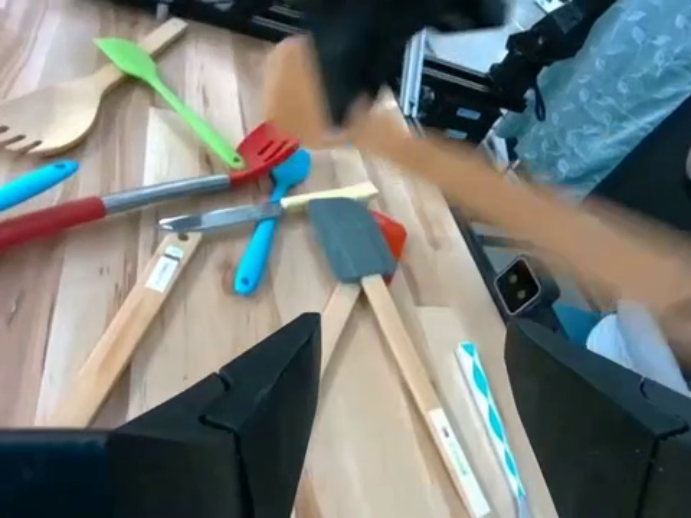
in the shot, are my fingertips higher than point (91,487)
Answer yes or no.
yes

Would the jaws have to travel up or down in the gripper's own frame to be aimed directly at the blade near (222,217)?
down

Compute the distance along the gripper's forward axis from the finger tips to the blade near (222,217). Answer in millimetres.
around 270 millimetres

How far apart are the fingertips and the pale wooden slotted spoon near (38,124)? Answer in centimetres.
around 40 centimetres

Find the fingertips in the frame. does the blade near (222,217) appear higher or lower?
higher

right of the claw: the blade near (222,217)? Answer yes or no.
no

